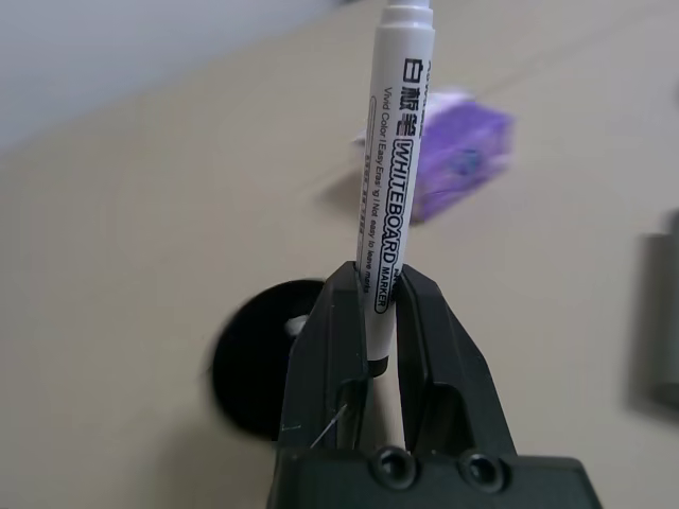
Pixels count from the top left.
[INFO] the point at (255, 152) depth value: 22.1 inches
[INFO] distance the point at (255, 152) to the point at (132, 95): 17.9 inches
[INFO] depth of the point at (183, 401): 12.5 inches
[INFO] camera range to the point at (414, 122): 4.0 inches
[INFO] depth of the point at (647, 441): 9.3 inches
[INFO] the point at (132, 95) depth beyond the point at (507, 208): 17.7 inches
